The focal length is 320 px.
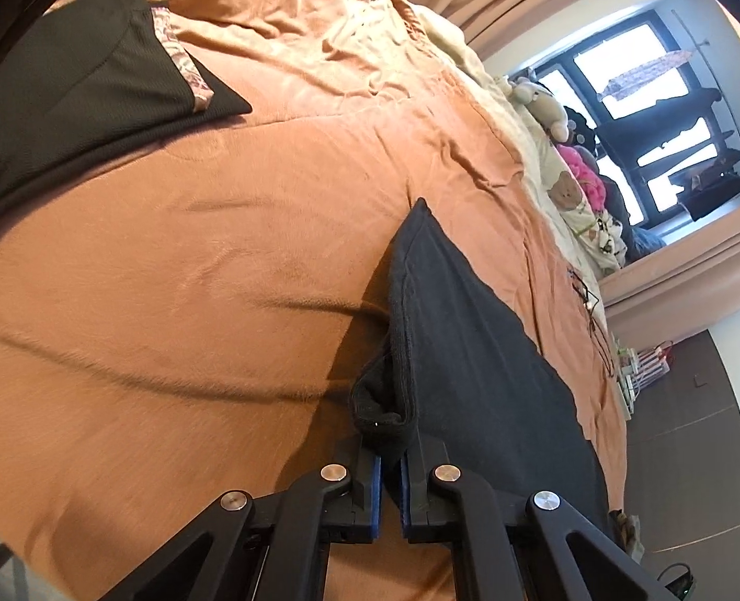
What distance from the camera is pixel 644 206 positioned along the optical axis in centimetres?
170.5

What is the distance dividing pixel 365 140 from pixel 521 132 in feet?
2.62

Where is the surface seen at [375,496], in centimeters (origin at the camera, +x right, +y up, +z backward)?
(0.1, -4.6, -6.6)

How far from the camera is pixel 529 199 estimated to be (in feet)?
2.70

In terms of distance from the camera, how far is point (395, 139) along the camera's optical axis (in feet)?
1.40

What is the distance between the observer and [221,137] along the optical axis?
0.720ft

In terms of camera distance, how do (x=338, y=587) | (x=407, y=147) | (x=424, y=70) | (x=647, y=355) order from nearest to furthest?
(x=338, y=587) → (x=407, y=147) → (x=424, y=70) → (x=647, y=355)

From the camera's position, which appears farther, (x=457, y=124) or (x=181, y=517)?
(x=457, y=124)

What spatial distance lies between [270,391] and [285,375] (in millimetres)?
15

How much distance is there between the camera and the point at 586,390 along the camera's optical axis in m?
0.60

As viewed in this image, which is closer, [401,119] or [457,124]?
[401,119]

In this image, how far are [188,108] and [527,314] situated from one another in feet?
1.78

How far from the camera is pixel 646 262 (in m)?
1.23

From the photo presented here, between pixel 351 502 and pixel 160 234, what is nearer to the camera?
pixel 351 502

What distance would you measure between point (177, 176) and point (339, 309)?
0.502ft

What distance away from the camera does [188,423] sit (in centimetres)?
12.7

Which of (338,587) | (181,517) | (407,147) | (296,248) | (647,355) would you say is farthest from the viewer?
(647,355)

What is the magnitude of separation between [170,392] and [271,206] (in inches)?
5.98

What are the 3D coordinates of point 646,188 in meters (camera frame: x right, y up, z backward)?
(2.028, 0.891, -1.618)

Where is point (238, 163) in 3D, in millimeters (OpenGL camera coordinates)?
(-104, 109, -222)

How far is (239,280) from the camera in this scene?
0.19 m

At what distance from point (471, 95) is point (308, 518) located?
3.201ft

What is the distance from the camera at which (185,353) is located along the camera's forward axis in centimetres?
14.4
